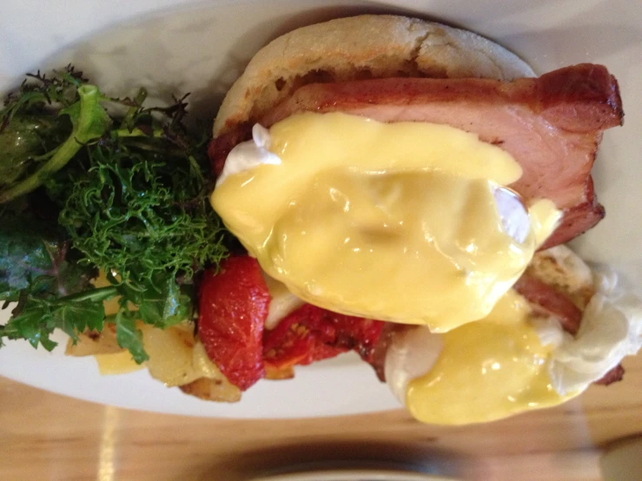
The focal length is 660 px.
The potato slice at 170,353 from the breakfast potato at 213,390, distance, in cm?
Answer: 2.4 cm
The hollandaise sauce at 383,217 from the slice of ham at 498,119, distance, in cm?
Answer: 3.7 cm
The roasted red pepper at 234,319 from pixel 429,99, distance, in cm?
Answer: 9.0 cm
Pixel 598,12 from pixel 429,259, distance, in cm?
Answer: 7.5 cm
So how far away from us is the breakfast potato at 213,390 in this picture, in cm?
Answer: 23.5 cm
